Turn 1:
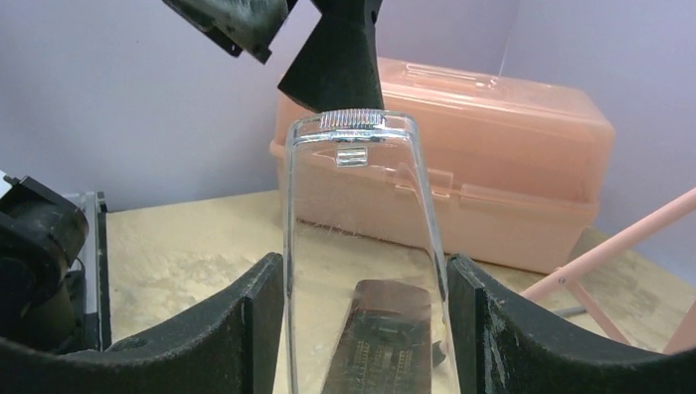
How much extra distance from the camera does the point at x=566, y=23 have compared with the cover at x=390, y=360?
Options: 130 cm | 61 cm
61 cm
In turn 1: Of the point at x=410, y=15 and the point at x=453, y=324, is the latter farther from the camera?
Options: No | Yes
No
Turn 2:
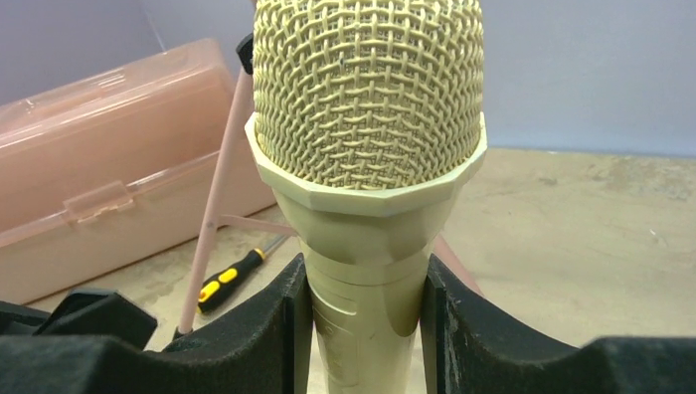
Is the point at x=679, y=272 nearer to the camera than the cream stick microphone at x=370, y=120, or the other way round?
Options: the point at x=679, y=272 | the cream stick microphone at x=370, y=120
the cream stick microphone at x=370, y=120
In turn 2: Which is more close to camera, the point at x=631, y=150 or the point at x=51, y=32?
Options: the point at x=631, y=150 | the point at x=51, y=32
the point at x=631, y=150
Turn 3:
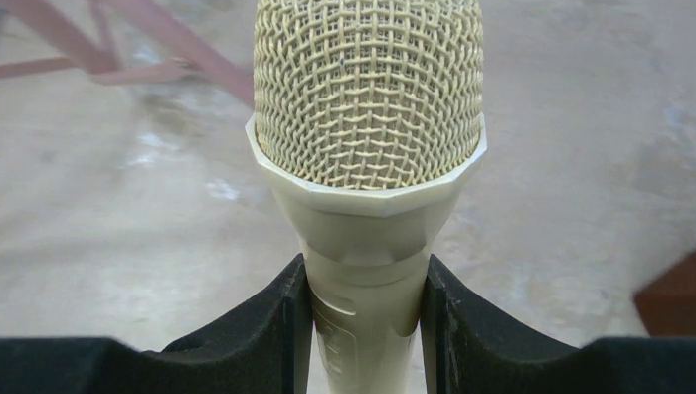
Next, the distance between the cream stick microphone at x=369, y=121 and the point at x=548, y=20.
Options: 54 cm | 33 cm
33 cm
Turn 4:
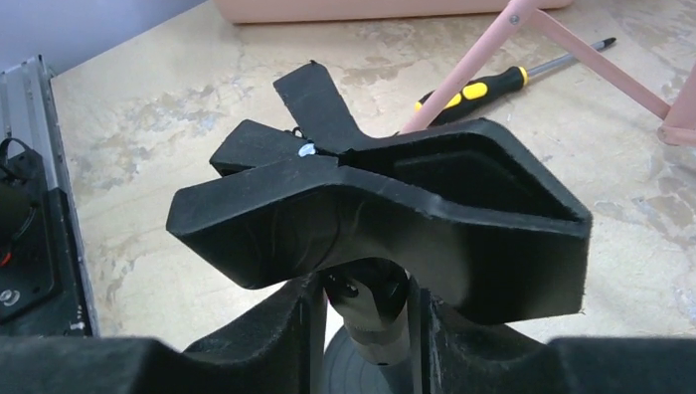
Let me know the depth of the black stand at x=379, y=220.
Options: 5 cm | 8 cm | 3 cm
8 cm
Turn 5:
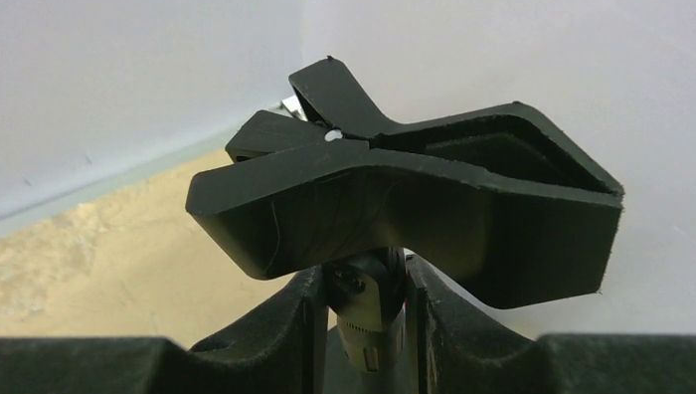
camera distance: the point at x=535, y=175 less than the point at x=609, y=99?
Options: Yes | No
Yes
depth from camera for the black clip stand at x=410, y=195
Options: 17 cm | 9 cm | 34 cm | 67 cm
9 cm
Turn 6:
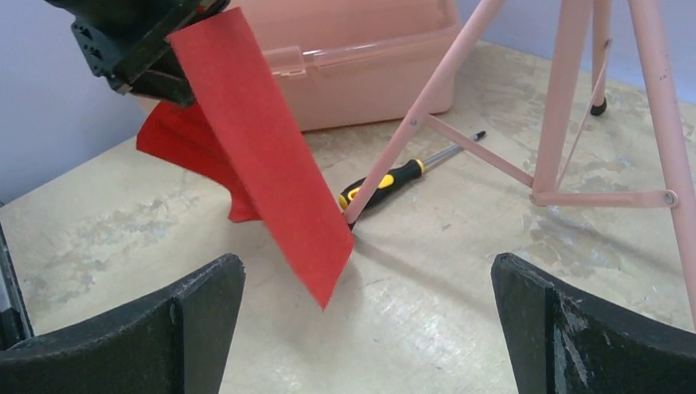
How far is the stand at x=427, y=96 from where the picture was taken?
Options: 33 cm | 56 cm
33 cm
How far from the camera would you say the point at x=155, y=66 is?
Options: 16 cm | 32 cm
32 cm
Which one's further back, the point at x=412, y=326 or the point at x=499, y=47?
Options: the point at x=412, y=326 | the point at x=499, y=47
the point at x=499, y=47
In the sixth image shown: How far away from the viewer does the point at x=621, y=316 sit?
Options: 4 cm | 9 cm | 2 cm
9 cm
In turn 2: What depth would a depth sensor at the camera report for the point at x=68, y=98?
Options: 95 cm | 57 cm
57 cm
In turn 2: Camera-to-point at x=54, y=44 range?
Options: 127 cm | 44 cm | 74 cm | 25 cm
74 cm
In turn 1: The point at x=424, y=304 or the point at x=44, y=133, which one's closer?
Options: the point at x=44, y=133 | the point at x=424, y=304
the point at x=424, y=304
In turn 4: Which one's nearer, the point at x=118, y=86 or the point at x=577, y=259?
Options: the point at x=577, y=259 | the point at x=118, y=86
the point at x=577, y=259
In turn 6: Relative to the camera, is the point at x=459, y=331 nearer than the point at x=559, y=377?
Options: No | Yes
No
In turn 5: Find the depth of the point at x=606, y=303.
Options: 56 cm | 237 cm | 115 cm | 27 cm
27 cm
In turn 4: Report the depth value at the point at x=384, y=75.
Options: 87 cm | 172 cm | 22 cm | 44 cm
44 cm
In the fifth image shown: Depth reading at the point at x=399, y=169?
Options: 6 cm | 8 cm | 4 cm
8 cm
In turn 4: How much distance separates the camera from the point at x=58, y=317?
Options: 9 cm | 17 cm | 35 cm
35 cm
